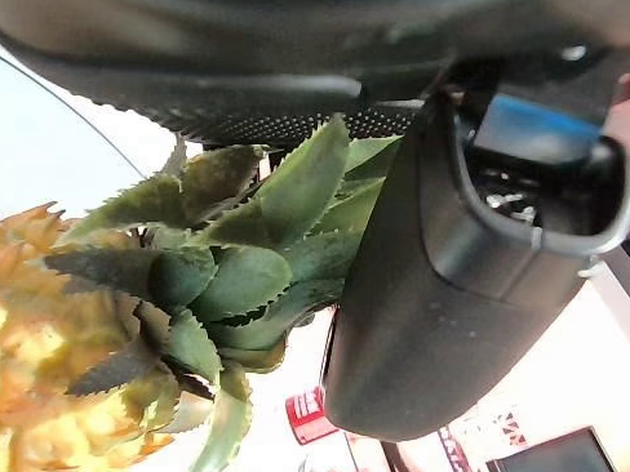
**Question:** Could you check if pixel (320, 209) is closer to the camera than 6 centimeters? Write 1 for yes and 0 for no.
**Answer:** 0

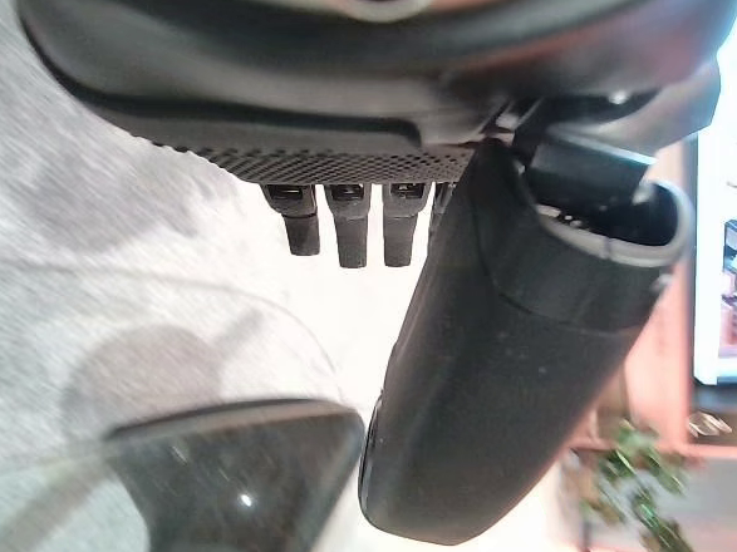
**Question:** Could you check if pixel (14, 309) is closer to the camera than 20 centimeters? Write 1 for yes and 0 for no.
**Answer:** 0

